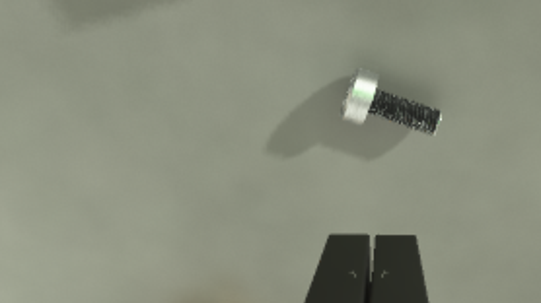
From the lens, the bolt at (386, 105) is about 19 cm away.
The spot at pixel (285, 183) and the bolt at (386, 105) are 6 cm apart.
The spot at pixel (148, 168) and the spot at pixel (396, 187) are 10 cm apart.
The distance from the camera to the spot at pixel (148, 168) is 24 cm.
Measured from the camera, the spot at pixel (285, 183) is 23 cm away.
